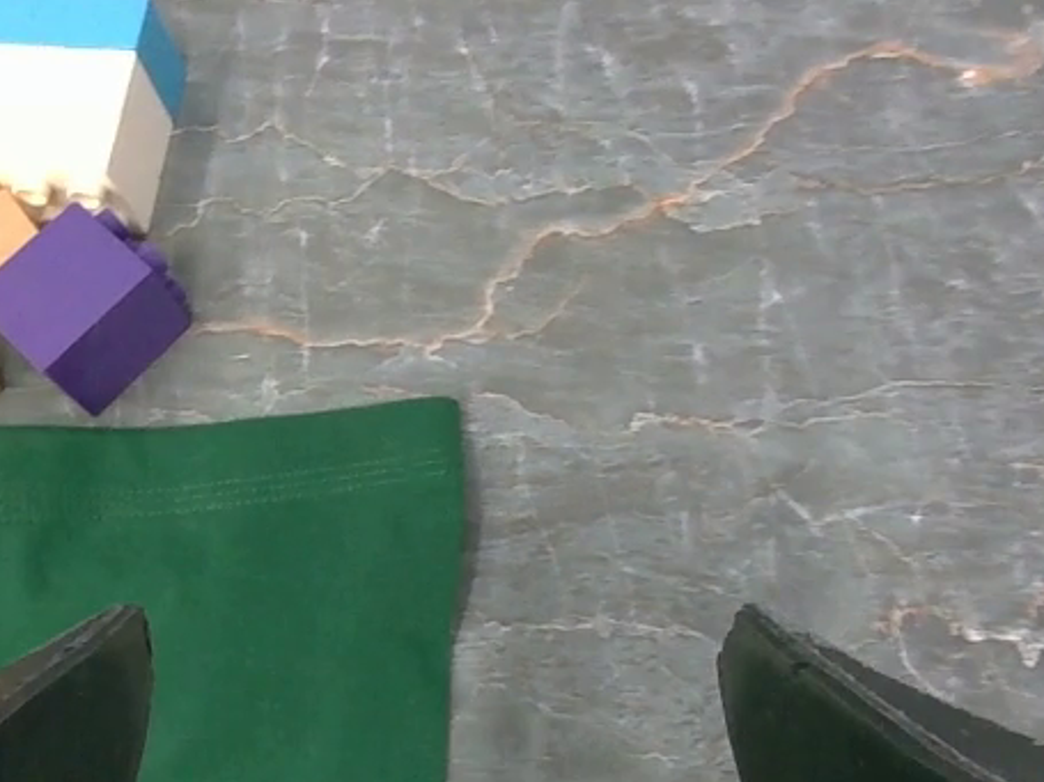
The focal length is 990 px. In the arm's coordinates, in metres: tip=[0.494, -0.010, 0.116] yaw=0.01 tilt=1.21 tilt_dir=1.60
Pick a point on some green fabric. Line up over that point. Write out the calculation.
Green fabric: at (269, 530)
Going straight down, the gripper lands at: (461, 707)
Offset right in the image ≈ -0.050 m
Offset up in the image ≈ 0.045 m
Image right, in the arm's axes = (cos(yaw), sin(yaw)) = (cos(0.01), sin(0.01)) = (1.000, 0.010)
Image up, in the arm's axes = (-sin(yaw), cos(yaw)) = (-0.010, 1.000)
Move = offset right × image right + offset up × image up = -0.050 × (1.000, 0.010) + 0.045 × (-0.010, 1.000) = (-0.050, 0.044) m
New position = tip + move = (0.494, -0.010) + (-0.050, 0.044) = (0.444, 0.034) m
Length of the move = √((-0.050)² + 0.044²) = 0.067 m
Lined up before moving (within 0.02 m)? 0.067 ≥ 0.02, so no
